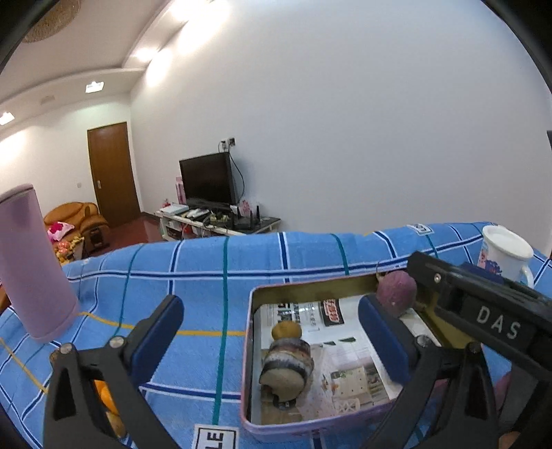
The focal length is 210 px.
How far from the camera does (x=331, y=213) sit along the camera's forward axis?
52.28 inches

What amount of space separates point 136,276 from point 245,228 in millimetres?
1166

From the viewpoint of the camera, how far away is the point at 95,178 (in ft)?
9.48

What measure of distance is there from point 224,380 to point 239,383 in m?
0.01

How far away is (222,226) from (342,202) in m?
0.85

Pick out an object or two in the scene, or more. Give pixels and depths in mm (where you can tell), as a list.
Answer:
- tin box [247, 363]: 138 mm
- orange fruit [105, 397]

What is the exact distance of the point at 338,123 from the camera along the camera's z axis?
107.9cm

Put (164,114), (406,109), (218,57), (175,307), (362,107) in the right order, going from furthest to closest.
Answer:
(164,114)
(218,57)
(362,107)
(406,109)
(175,307)

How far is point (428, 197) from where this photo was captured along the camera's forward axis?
89.5 cm

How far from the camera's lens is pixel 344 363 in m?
0.17

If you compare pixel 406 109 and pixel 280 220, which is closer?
pixel 406 109

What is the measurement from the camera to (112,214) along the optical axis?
3307 millimetres

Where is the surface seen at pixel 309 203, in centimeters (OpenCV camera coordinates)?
(27.2, -22.2, 140.8)

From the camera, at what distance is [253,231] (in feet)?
4.57

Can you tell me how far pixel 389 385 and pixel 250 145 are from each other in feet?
5.46

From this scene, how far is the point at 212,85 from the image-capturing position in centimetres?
155.6

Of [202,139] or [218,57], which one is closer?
[218,57]

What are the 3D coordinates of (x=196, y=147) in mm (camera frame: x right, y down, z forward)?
(-771, -931, 1980)
